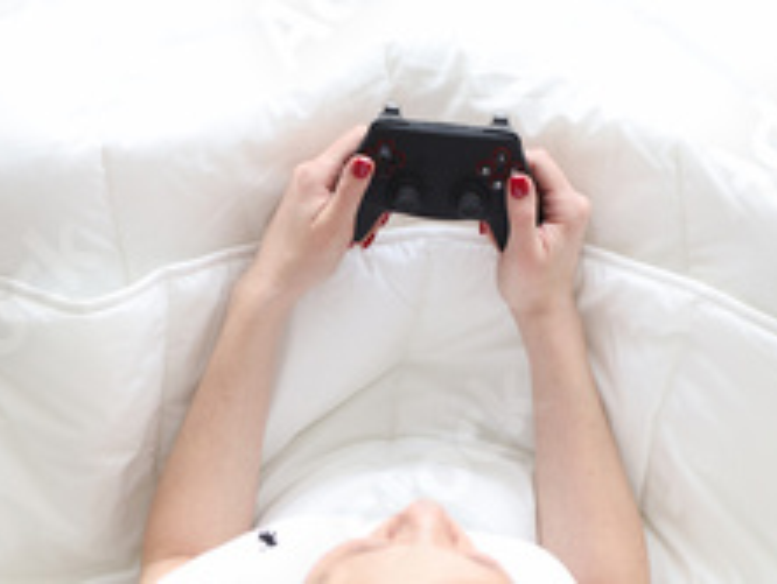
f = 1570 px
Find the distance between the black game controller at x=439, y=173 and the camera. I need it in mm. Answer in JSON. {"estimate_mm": 1396}
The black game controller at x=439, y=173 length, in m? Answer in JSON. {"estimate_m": 0.15}
